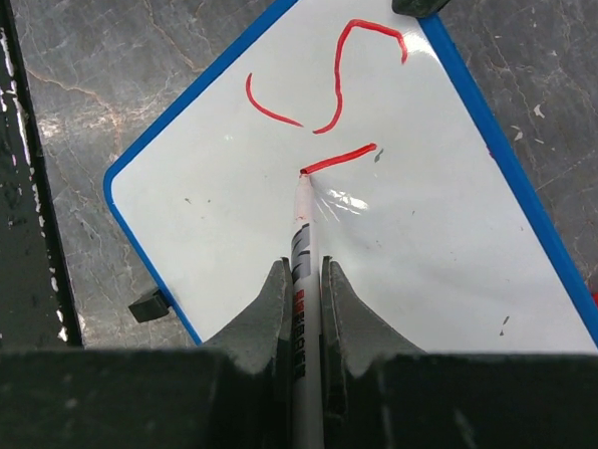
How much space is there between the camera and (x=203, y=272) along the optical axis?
247 millimetres

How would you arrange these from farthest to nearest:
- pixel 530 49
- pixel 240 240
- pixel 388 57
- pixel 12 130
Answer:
pixel 530 49, pixel 12 130, pixel 240 240, pixel 388 57

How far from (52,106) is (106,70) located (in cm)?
4.1

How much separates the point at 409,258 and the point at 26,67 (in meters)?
0.266

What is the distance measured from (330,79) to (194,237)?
0.118m

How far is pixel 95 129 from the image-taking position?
0.935 ft

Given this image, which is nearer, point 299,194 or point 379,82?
point 379,82

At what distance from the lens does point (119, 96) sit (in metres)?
0.286

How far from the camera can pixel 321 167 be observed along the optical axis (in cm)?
18.3

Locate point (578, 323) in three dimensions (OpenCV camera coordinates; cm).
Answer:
(10.4, 3.7, 15.7)

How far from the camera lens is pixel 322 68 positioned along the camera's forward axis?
16.5 centimetres

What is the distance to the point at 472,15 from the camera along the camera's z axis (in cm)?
31.1

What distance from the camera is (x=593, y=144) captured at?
0.326 m

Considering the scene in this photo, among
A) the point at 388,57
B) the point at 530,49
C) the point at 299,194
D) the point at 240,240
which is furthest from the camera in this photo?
the point at 530,49

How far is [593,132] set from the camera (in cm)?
32.5

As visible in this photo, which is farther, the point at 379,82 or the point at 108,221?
the point at 108,221

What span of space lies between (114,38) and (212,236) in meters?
0.156

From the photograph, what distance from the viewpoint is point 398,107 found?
157 mm

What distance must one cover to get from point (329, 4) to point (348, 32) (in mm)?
12

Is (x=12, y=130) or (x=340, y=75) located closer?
(x=340, y=75)

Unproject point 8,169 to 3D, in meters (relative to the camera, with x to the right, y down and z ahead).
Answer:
(-0.183, -0.035, 0.280)

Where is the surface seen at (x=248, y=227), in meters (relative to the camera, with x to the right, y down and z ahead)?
(-0.025, 0.001, 0.217)

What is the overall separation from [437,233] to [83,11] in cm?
26.4
